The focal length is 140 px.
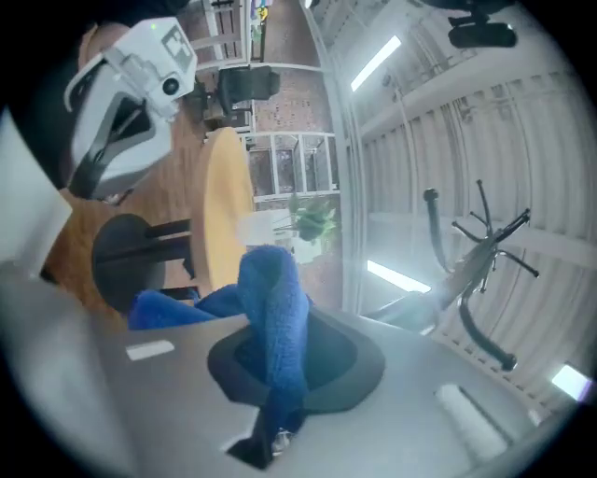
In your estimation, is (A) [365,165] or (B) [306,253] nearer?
(B) [306,253]

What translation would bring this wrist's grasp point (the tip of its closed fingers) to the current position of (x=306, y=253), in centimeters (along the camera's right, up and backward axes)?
(3.8, -5.2, -76.1)

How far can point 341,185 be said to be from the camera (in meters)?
2.820

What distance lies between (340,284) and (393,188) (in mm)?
2418

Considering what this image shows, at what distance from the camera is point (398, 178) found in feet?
6.672

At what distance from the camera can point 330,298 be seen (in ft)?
10.814

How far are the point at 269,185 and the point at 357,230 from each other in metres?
1.982

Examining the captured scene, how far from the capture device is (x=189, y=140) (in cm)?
120.8

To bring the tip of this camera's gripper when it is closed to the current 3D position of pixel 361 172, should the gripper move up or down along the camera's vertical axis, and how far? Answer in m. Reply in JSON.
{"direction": "up", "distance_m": 1.270}

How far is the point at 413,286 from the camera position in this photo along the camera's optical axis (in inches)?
55.28

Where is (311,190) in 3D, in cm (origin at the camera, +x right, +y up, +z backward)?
(19.4, 91.2, -273.2)

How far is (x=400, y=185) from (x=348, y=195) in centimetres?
109.4

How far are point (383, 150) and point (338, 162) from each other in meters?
0.947

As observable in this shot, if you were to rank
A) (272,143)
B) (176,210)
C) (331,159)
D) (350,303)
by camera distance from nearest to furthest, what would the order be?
(176,210), (272,143), (331,159), (350,303)

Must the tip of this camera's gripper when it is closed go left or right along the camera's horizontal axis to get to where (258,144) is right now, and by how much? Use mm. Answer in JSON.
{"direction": "left", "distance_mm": 790}

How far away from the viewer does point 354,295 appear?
122.12 inches

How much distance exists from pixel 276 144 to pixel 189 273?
2.549 meters

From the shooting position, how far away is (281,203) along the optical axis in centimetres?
263.3

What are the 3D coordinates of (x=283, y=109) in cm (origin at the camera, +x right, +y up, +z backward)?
(-37.3, 258.6, -228.2)

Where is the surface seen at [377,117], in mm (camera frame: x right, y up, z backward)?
(1243, 1957, -1723)

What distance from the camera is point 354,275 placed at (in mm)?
3083

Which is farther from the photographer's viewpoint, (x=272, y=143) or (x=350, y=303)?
(x=350, y=303)

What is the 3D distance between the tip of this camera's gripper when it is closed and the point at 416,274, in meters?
2.701

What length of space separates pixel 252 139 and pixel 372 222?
2.890m

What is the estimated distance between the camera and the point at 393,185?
2.175 metres

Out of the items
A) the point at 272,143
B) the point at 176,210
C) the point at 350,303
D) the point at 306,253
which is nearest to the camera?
the point at 306,253

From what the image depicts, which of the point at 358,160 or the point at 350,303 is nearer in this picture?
the point at 358,160
